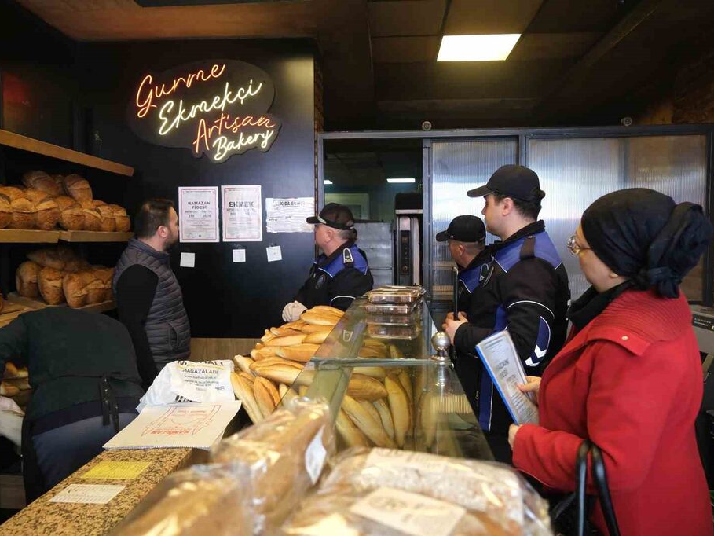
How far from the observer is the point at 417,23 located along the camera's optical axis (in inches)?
159

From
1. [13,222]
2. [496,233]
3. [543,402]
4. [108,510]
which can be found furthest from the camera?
[13,222]

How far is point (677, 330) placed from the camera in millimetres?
1141

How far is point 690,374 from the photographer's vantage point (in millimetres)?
1142

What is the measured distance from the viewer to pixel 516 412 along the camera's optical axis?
1.44 m

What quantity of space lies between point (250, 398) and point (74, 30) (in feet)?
11.6

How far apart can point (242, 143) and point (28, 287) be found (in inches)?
70.5

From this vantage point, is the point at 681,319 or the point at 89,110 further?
the point at 89,110

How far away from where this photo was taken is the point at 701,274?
3.75m

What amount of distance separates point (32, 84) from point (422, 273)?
3178 millimetres

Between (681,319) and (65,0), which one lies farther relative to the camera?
(65,0)

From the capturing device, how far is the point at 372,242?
5.09 meters

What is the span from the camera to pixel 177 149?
4.00 m

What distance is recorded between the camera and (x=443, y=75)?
5.40 meters

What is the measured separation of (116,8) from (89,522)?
11.1 ft

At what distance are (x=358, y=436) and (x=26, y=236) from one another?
8.43ft

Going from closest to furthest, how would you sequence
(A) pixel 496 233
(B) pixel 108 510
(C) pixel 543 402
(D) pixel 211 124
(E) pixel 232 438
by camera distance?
1. (E) pixel 232 438
2. (B) pixel 108 510
3. (C) pixel 543 402
4. (A) pixel 496 233
5. (D) pixel 211 124

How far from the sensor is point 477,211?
156 inches

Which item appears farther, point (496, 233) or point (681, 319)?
point (496, 233)

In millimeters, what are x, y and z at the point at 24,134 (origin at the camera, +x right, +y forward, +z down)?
(-2234, 3366, -901)

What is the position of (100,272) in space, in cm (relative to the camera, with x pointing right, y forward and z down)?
(-178, 348, 3)

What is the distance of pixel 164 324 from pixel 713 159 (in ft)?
13.3

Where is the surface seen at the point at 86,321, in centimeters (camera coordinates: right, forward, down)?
(-115, 213, 23)
